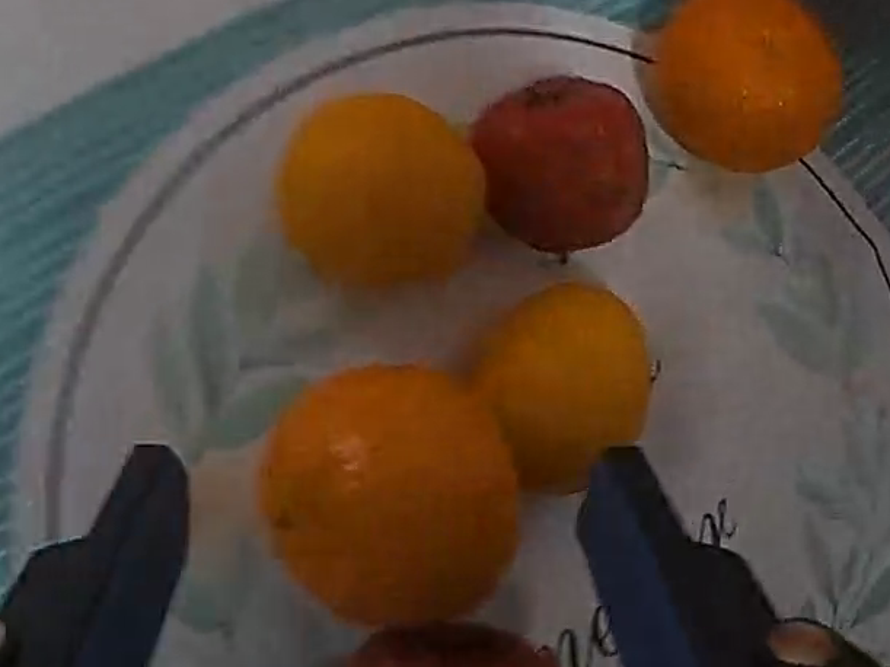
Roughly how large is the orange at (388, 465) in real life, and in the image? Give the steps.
Actual size ≈ 3.9 cm
Endpoints: (388, 366), (388, 625)
Apparent size = 625 − 366 = 259 px
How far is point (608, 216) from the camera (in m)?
0.151
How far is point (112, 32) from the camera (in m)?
0.166
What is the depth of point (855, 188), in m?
0.194
